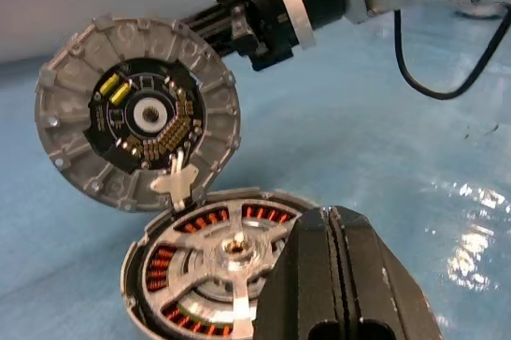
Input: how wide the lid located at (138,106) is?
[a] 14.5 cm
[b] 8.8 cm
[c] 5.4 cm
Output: b
